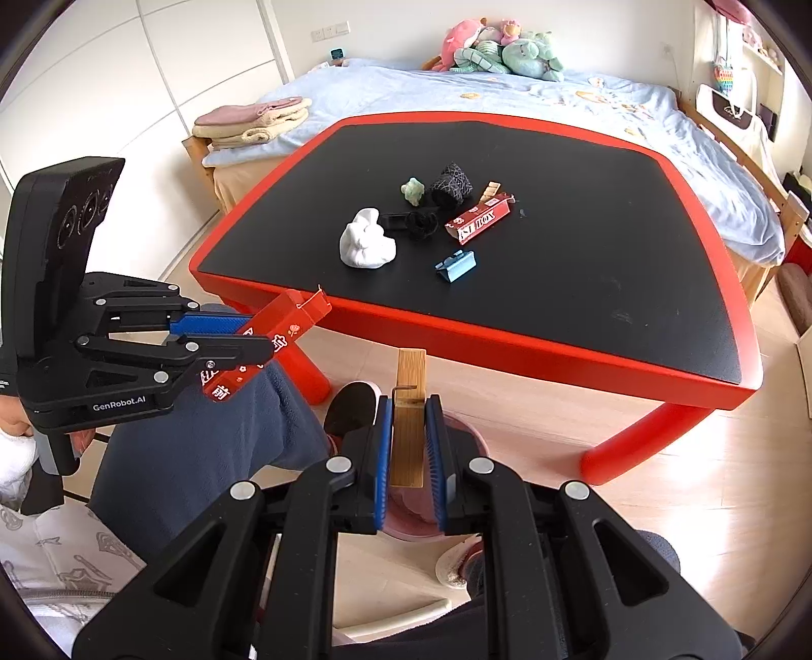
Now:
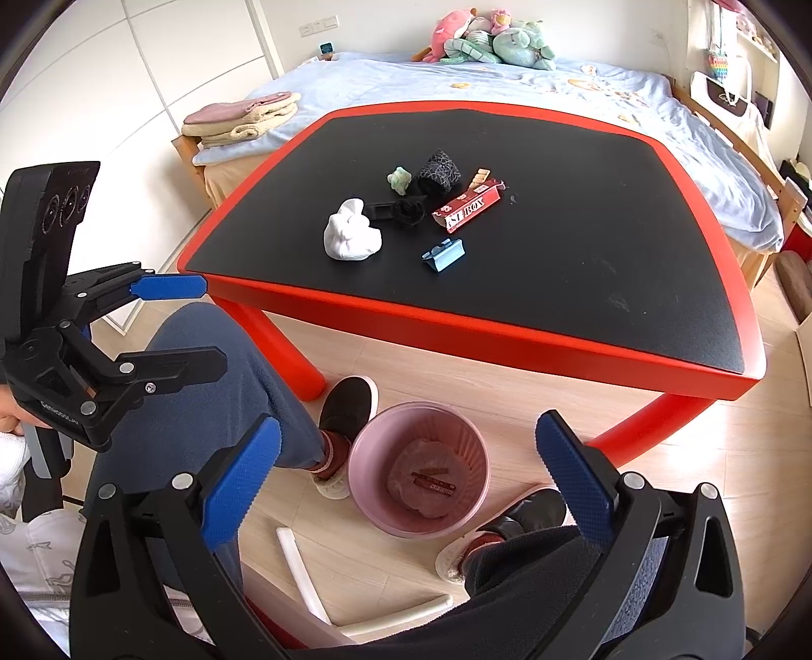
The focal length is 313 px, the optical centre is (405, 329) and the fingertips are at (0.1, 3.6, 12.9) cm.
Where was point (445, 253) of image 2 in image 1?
[457, 264]
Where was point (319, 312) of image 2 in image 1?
[334, 318]
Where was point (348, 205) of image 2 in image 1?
[364, 214]
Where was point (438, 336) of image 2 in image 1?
[448, 344]
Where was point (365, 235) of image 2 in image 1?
[381, 244]
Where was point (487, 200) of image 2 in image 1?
[498, 213]
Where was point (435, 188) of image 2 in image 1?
[448, 200]
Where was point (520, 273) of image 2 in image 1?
[529, 285]
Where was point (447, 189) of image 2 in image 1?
[459, 201]
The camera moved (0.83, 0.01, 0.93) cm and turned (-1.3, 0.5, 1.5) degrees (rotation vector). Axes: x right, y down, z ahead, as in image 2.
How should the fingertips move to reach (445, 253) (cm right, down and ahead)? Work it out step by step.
Match in image 1: (457, 264)
Lens distortion: small
Without the rotation = (457, 264) rotated by (1.3, -0.5, -1.5) degrees = (453, 255)
Disparity in x = 453 - 445 = 8 px, too small to triangulate
Depth ~ 24.9 cm
Right of the camera = (x - centre x) * depth / focal length = (445 - 405) * 24.9 / 313 = 3.2 cm
Down from the camera = (y - centre y) * depth / focal length = (253 - 329) * 24.9 / 313 = -6.0 cm
From the fingertips = (right, down, depth) - fingertips = (3.2, -6.0, 24.9) - (0.1, 3.6, 12.9) = (3.1, -9.6, 12.0) cm
Between the fingers? no
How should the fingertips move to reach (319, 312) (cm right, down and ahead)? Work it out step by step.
Match in image 1: (334, 318)
Lens distortion: too large to triangulate
Depth ~ 27.7 cm
Right of the camera ~ -7.8 cm
Down from the camera ~ -1.5 cm
From the fingertips = (right, down, depth) - fingertips = (-7.8, -1.5, 27.7) - (0.1, 3.6, 12.9) = (-7.9, -5.1, 14.8) cm
Between the fingers? no
